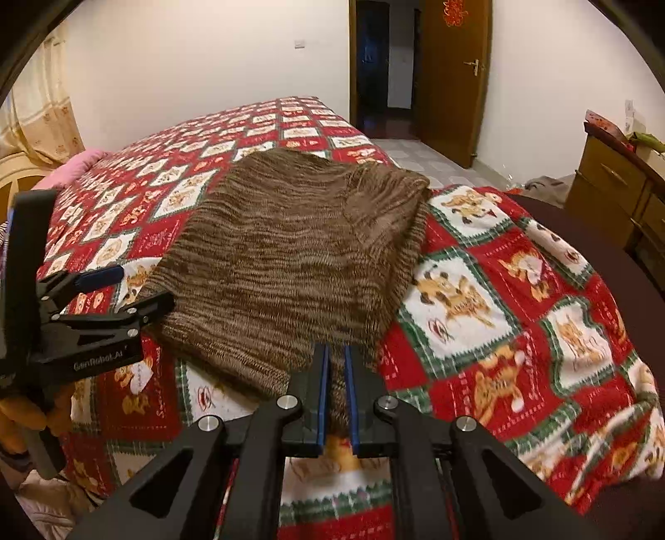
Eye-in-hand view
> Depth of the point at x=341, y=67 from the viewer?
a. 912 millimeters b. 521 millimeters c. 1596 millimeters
c
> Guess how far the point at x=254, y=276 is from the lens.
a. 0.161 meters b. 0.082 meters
a
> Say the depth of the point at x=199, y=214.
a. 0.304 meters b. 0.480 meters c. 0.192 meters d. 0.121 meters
c
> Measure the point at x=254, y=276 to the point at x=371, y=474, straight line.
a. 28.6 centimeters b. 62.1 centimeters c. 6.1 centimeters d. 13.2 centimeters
d
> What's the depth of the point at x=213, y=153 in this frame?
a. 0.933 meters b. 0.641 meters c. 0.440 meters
c
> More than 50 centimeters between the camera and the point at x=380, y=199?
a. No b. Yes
a
